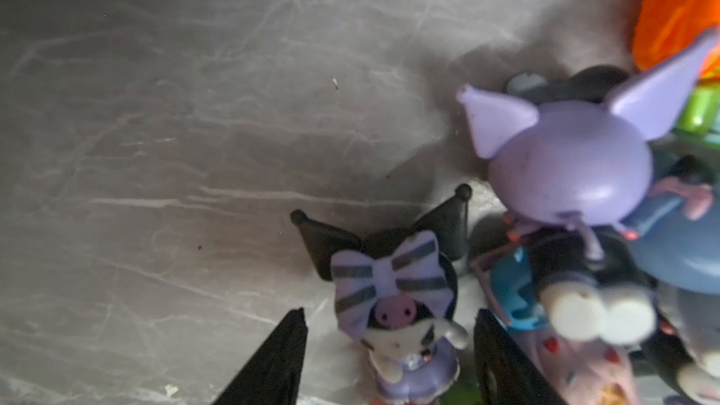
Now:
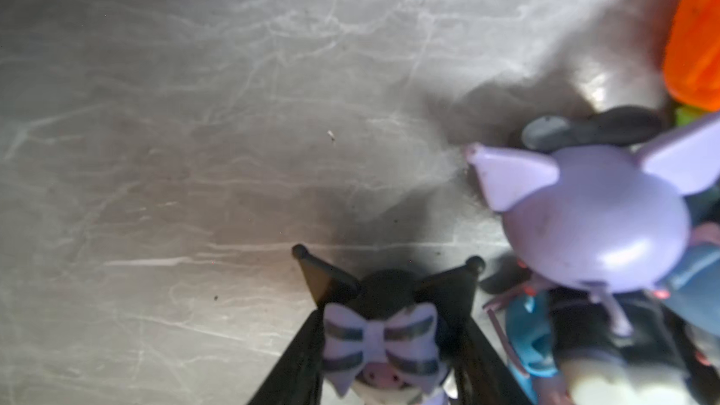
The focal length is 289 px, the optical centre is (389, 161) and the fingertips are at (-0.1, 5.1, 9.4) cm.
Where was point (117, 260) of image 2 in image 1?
[104, 197]
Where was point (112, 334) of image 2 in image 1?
[83, 283]
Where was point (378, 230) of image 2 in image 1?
[370, 185]
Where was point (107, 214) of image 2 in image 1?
[102, 146]
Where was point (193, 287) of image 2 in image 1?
[178, 234]
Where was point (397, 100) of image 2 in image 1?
[400, 55]
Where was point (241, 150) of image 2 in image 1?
[248, 90]
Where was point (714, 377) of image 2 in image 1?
[675, 345]
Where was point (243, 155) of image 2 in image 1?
[249, 95]
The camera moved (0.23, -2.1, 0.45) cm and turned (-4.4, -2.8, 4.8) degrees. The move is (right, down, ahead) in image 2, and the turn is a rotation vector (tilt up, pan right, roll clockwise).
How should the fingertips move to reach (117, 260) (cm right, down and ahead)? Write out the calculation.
Same point in image 1: (104, 197)
Lens distortion: small
Corrected for the turn = (104, 197) rotated by (4.4, 2.8, -4.8) degrees = (136, 195)
Parallax in y = 195 − 260 = -65 px
Pixels from centre = 195 − 161 = 34 px
Depth = (focal length × move down − pixels from centre × move ahead) ÷ parallax = (289 × (-2.1) − 34 × 0.45) ÷ (-65) = (-606.9 − 15.3) ÷ (-65) = -622.2 ÷ (-65) = 9.6 cm
Right of the camera ≈ -9.0 cm
Down from the camera ≈ 3.1 cm
Offset = (right, down, depth) − fingertips = (-9.0, 3.1, 9.6) − (-0.1, 5.1, 9.4) = (-8.9, -2.0, 0.2) cm
Between the fingers? no
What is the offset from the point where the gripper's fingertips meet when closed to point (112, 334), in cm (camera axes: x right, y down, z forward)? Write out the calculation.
Same point in image 1: (83, 283)
Lens distortion: small
Corrected for the turn = (83, 283) rotated by (4.4, 2.8, -4.8) degrees = (129, 275)
Parallax in y = 275 − 334 = -59 px
Pixels from centre = 275 − 161 = 114 px
Depth = (focal length × move down − pixels from centre × move ahead) ÷ parallax = (289 × (-2.1) − 114 × 0.45) ÷ (-59) = (-606.9 − 51.3) ÷ (-59) = -658.2 ÷ (-59) = 11.2 cm
Right of the camera ≈ -10.7 cm
Down from the camera ≈ 6.3 cm
Offset = (right, down, depth) − fingertips = (-10.7, 6.3, 11.2) − (-0.1, 5.1, 9.4) = (-10.6, 1.2, 1.8) cm
Between the fingers? no
